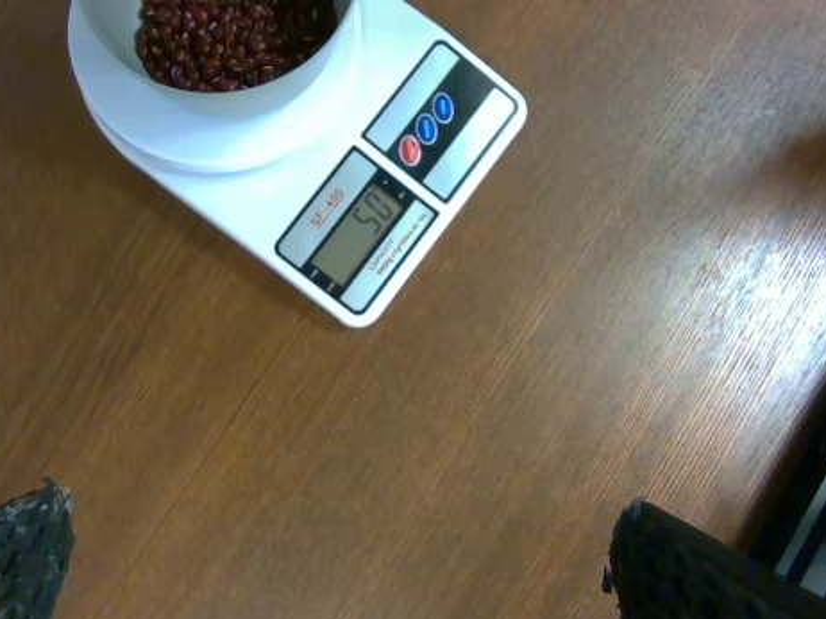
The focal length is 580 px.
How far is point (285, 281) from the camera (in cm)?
30.8
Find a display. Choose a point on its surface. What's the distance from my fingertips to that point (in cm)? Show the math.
Where the fingertips would meet: pixel (346, 529), depth ≈ 9.5 cm
Display: pixel (376, 211), depth ≈ 29.4 cm
Ahead = object depth - fingertip depth = 29.4 - 9.5 = 19.9 cm
Right of the fingertips ≈ 1.3 cm
Down from the fingertips ≈ -9.0 cm
Total distance = √(ahead² + right² + down²) = √(19.9² + 1.3² + (-9.0)²) = 21.9 cm
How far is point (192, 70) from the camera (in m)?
0.268
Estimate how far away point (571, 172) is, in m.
0.317
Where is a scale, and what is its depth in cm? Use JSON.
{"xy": [333, 179], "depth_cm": 29.2}
